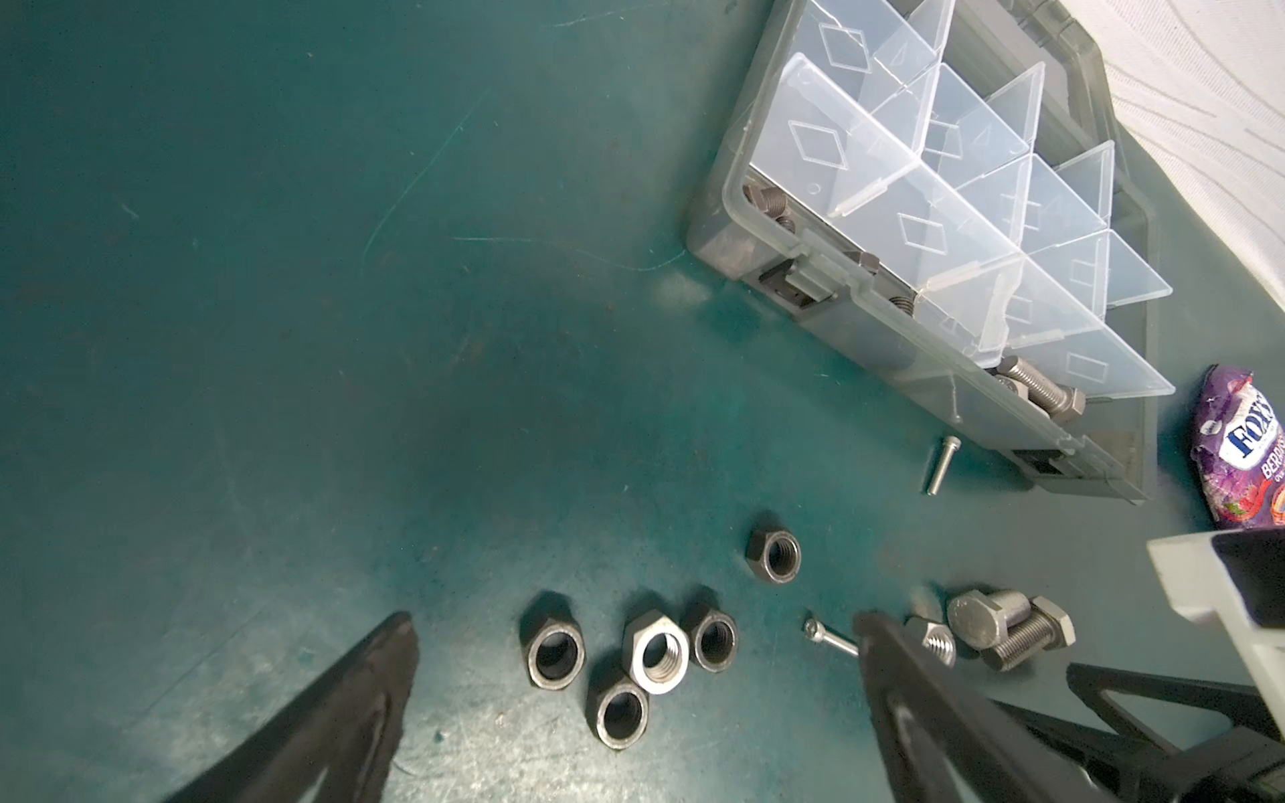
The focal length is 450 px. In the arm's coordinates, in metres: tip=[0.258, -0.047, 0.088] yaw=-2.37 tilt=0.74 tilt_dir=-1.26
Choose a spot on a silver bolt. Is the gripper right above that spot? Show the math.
Silver bolt: at (952, 444)
Spot straight below the gripper: (546, 575)
Error right in the image ≈ 0.233 m
Error up in the image ≈ 0.053 m
Image right, in the arm's axes = (cos(yaw), sin(yaw)) = (cos(-2.37), sin(-2.37)) = (-0.717, -0.697)
Image up, in the arm's axes = (-sin(yaw), cos(yaw)) = (0.697, -0.717)
Move = error right × image right + error up × image up = 0.233 × (-0.717, -0.697) + 0.053 × (0.697, -0.717) = (-0.130, -0.200) m
Goal = tip + move = (0.258, -0.047) + (-0.130, -0.200) = (0.128, -0.247) m
Distance to move = √((-0.130)² + (-0.200)²) = 0.239 m
Lined up (within 0.02 m)? 0.239 ≥ 0.02, so no
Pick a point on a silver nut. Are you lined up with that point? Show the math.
Silver nut: at (653, 626)
Spot straight below the gripper: (546, 575)
Error right in the image ≈ 0.039 m
Error up in the image ≈ -0.017 m
Image right, in the arm's axes = (cos(yaw), sin(yaw)) = (cos(-2.37), sin(-2.37)) = (-0.717, -0.697)
Image up, in the arm's axes = (-sin(yaw), cos(yaw)) = (0.697, -0.717)
Move = error right × image right + error up × image up = 0.039 × (-0.717, -0.697) + (-0.017) × (0.697, -0.717) = (-0.040, -0.015) m
Goal = tip + move = (0.258, -0.047) + (-0.040, -0.015) = (0.218, -0.062) m
Distance to move = √((-0.040)² + (-0.015)²) = 0.043 m
Lined up (within 0.02 m)? 0.043 ≥ 0.02, so no
